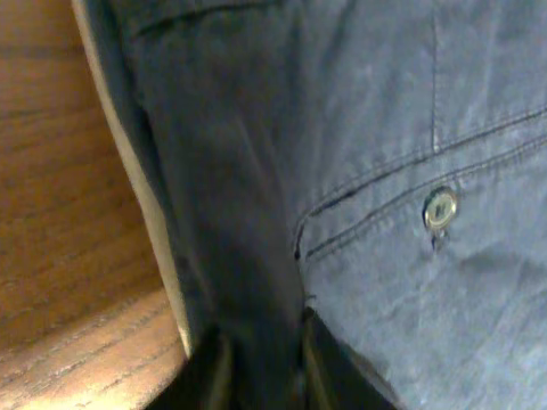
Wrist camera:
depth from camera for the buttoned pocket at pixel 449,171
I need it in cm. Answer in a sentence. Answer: The buttoned pocket at pixel 449,171 has a depth from the camera of 13.8 cm.
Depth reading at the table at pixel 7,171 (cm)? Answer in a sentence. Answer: In this image, the depth of the table at pixel 7,171 is roughly 8.3 cm.
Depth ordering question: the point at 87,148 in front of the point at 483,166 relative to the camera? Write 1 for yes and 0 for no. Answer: 1
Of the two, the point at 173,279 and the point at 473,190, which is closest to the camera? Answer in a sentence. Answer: Weighing the point at 173,279 against the point at 473,190 for camera distance, the nearer is the point at 173,279.
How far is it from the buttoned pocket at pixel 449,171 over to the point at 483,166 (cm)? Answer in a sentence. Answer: The Euclidean distance from the buttoned pocket at pixel 449,171 to the point at 483,166 measures 1.8 cm.
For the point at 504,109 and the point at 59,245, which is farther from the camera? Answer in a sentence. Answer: Between the point at 59,245 and the point at 504,109, the one that lies farther from the camera is the point at 504,109.
